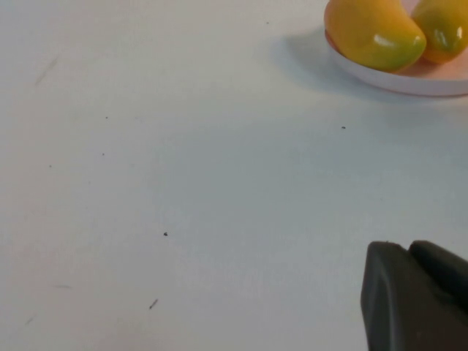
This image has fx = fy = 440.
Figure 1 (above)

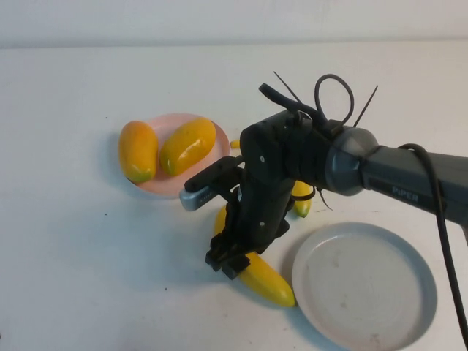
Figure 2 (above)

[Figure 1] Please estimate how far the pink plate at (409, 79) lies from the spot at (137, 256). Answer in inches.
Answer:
9.1
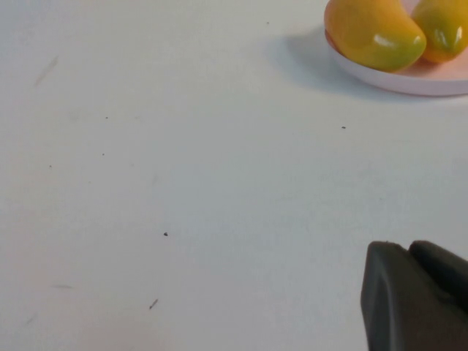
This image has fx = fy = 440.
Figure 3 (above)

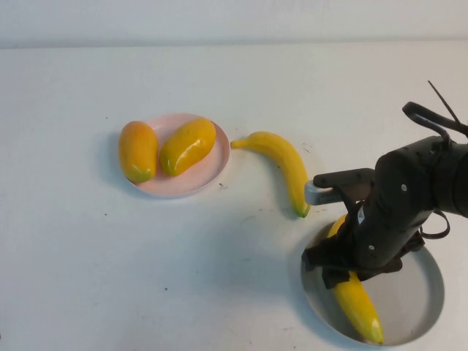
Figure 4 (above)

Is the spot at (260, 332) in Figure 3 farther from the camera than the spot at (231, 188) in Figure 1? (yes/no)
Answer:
no
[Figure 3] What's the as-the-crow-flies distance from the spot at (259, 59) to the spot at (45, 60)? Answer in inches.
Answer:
7.9
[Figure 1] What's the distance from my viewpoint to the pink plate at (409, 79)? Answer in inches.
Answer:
12.9
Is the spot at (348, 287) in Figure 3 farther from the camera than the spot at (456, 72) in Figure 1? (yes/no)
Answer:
no
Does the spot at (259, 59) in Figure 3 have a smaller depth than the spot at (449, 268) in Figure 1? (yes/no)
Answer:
no
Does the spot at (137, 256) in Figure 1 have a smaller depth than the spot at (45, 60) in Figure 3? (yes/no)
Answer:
yes
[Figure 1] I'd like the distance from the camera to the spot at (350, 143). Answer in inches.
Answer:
11.5
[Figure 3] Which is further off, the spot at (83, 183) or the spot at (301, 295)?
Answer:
spot at (83, 183)
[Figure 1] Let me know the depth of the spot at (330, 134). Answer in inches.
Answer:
11.8
